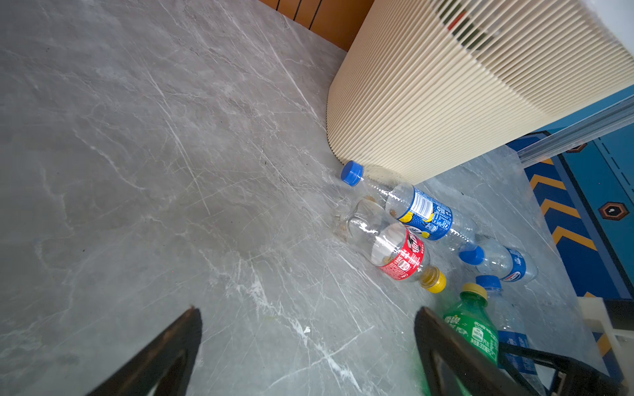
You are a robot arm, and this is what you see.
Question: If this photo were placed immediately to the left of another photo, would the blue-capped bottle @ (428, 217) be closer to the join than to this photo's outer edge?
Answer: yes

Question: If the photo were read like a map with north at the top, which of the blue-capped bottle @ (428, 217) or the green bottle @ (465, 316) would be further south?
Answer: the green bottle

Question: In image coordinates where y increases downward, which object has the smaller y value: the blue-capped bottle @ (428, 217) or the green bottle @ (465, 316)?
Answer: the blue-capped bottle

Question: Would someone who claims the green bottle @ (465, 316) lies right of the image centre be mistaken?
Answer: no

